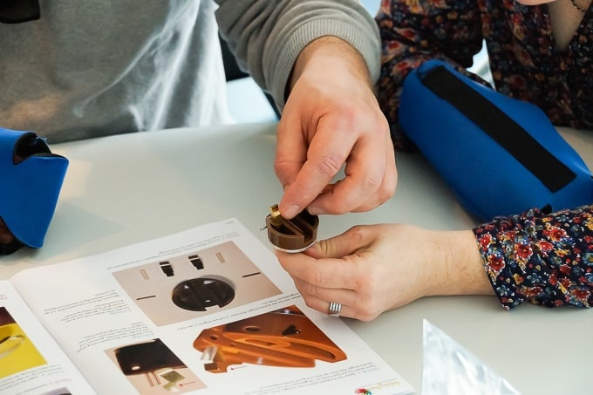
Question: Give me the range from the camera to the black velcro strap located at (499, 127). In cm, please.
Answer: 117.4

